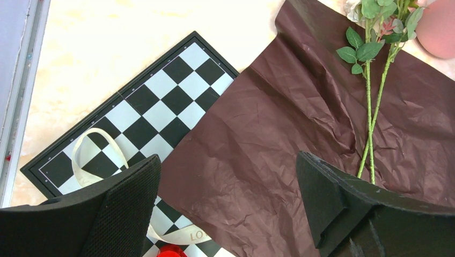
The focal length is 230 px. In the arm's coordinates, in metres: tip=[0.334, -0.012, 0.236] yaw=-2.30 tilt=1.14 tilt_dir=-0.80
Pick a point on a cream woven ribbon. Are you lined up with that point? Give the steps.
Cream woven ribbon: at (190, 235)
Where the gripper would land if it went straight down: (209, 176)
Gap right in the picture ≈ -0.024 m
Gap up in the picture ≈ -0.079 m
Picture right, in the arm's axes = (cos(yaw), sin(yaw)) = (cos(-2.30), sin(-2.30)) = (-0.666, -0.746)
Picture up, in the arm's axes = (-sin(yaw), cos(yaw)) = (0.746, -0.666)
Move = gap right · picture right + gap up · picture up = -0.024 · (-0.666, -0.746) + (-0.079) · (0.746, -0.666) = (-0.043, 0.071) m
New position = tip + move = (0.334, -0.012) + (-0.043, 0.071) = (0.291, 0.059) m
Distance to move = √((-0.043)² + 0.071²) = 0.083 m
Lined up (within 0.02 m)? 0.083 ≥ 0.02, so no
